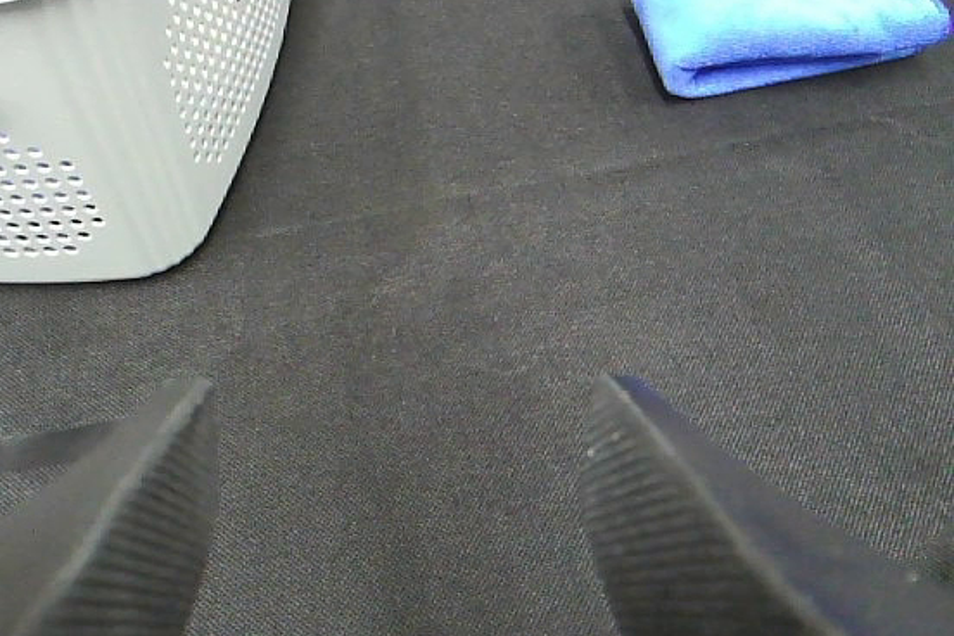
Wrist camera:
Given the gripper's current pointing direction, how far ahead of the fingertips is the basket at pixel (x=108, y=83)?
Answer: 25.7 cm.
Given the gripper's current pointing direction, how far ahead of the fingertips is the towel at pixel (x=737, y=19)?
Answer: 40.1 cm.
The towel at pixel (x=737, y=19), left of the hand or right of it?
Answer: Right.
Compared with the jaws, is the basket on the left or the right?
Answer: Left.
